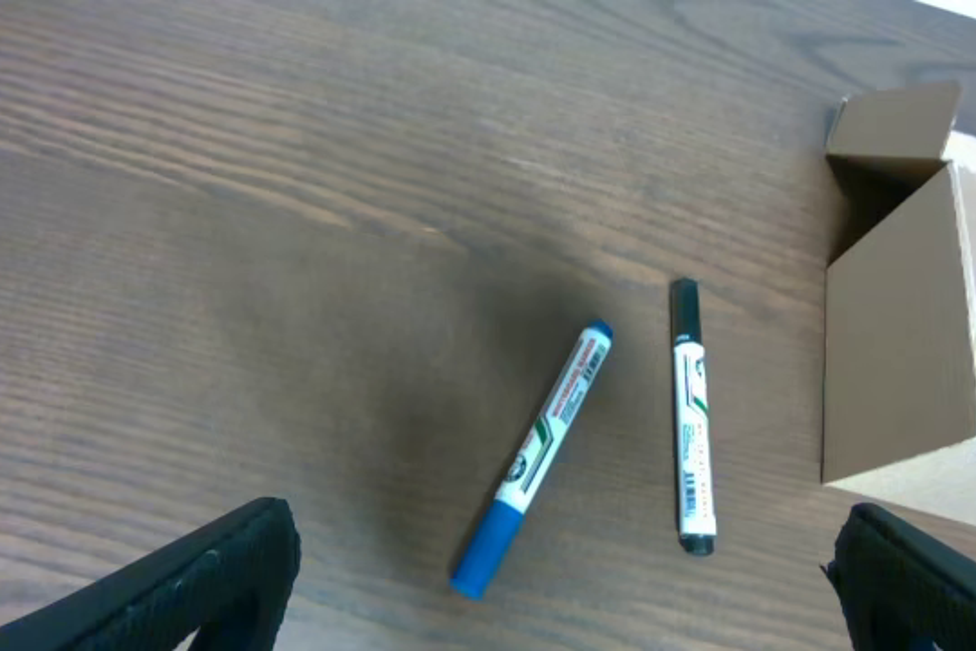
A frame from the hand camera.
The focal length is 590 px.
<question>If x increases rightward in the image, is the image x of the blue marker at x=496, y=532 minus the image x of the black cap at x=685, y=288 negative or positive?</question>
<answer>negative</answer>
<question>Would the NumPy slice img[:, img.shape[1] // 2:] include the black cap at x=685, y=288?</question>
<answer>yes</answer>
<question>If you index the photo as a matrix with rows counted from the top, does the black cap at x=685, y=288 sit in a later row than the blue marker at x=496, y=532?</question>
<answer>no</answer>
